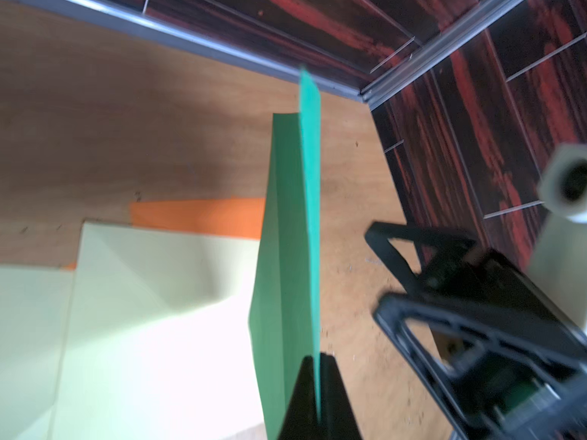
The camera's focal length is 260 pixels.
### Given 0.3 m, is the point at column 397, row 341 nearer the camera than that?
yes

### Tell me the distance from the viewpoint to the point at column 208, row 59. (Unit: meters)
approximately 0.371 m

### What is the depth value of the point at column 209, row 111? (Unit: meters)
approximately 0.349 m

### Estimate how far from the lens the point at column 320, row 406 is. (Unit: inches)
approximately 2.8 in

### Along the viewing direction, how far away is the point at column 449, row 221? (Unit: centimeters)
approximately 57.4 cm

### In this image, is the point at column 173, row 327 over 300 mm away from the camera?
no

